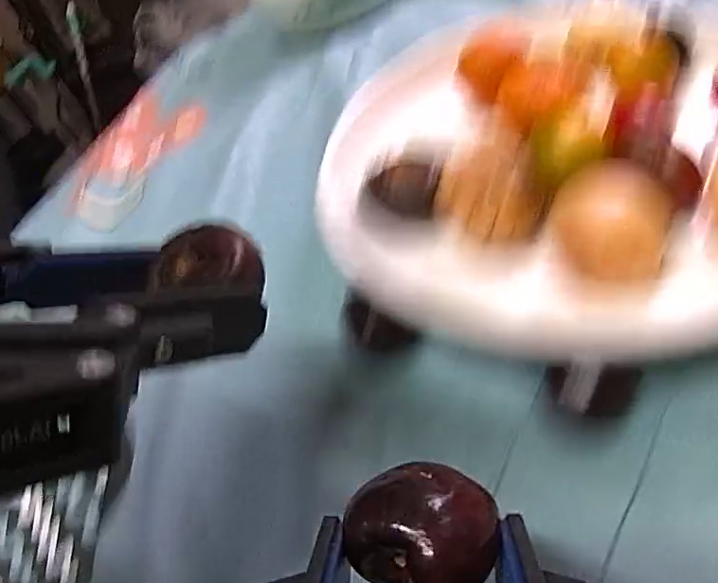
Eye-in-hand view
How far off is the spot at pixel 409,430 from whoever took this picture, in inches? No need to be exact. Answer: Roughly 8 in.
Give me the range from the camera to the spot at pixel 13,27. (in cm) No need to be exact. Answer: Roughly 166 cm.
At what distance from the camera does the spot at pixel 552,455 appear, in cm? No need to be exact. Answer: Roughly 18 cm.
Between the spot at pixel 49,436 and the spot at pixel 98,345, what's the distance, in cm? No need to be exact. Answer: Roughly 2 cm.
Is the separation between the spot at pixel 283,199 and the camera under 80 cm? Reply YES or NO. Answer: YES.
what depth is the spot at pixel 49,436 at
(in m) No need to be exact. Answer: Roughly 0.08 m.
